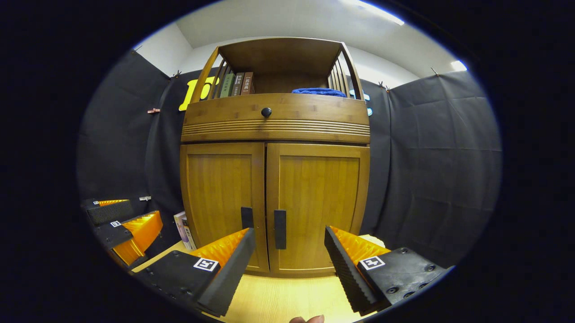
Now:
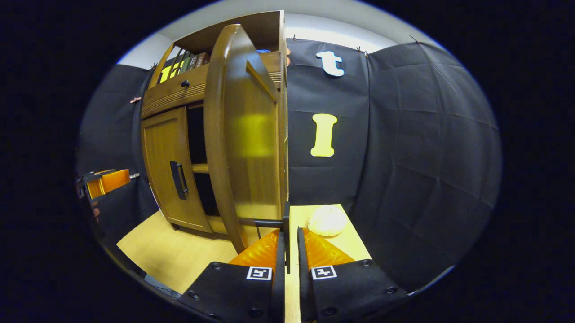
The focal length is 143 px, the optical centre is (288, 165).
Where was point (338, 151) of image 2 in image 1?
hidden
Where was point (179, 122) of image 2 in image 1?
[253, 160]
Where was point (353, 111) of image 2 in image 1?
[378, 150]
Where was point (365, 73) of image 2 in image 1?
[387, 111]
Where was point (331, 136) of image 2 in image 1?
hidden
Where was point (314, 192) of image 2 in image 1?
hidden
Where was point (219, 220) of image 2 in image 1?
[282, 265]
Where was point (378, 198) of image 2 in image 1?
[398, 228]
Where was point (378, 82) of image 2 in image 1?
[398, 121]
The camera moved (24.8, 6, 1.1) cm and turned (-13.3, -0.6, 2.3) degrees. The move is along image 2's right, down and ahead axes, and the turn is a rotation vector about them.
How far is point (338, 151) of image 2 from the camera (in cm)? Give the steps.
Same point in image 1: hidden, so can't triangulate
Depth ≈ 99.7 cm
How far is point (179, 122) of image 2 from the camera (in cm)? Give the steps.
Same point in image 1: (253, 160)
Lens distortion: too large to triangulate
Depth ≈ 32.7 cm
